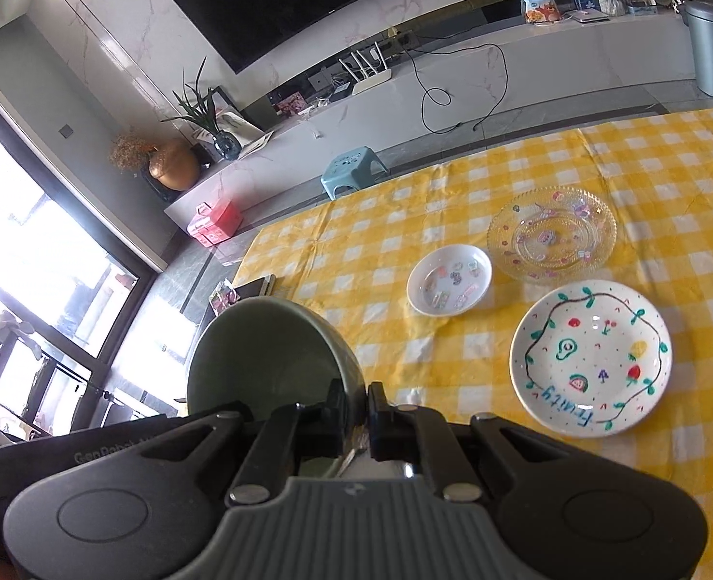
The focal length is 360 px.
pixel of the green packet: not in view
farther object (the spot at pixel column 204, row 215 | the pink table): not in view
the white painted plate seen at column 590, row 356 camera depth: 10.0 inches
the spot at pixel column 437, row 21 depth (from camera): 51.1 inches
